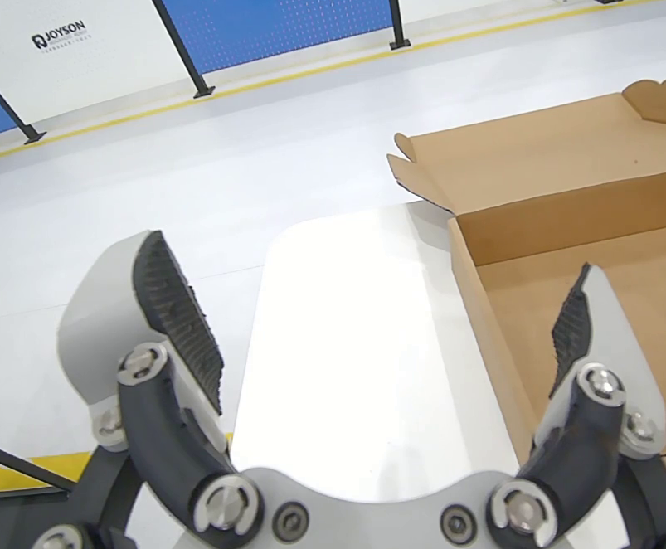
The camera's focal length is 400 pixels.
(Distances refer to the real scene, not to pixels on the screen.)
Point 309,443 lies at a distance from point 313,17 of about 100.5 inches.
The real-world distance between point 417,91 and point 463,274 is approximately 74.8 inches.
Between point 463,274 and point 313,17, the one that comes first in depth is point 463,274.
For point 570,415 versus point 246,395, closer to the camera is point 570,415.
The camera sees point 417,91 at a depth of 75.8 inches.
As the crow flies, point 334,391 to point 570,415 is 10.0 inches.
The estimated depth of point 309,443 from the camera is 11.6 inches.
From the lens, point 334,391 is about 12.5 inches away.
